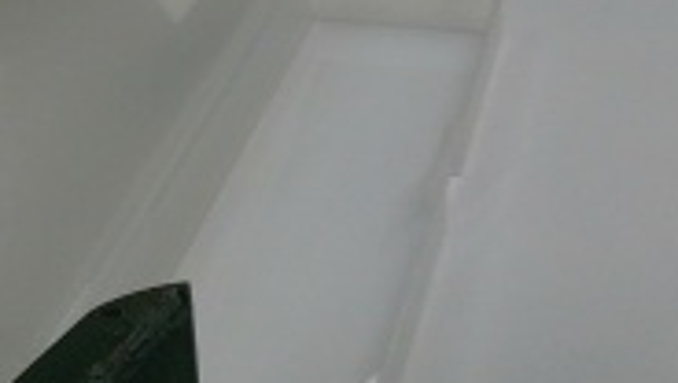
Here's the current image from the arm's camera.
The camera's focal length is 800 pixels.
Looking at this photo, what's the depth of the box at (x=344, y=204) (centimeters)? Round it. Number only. 23
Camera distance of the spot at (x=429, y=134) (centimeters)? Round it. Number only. 25
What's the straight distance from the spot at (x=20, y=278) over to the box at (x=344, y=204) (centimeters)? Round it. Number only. 9
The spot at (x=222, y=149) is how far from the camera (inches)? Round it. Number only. 10
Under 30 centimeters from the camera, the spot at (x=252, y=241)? yes
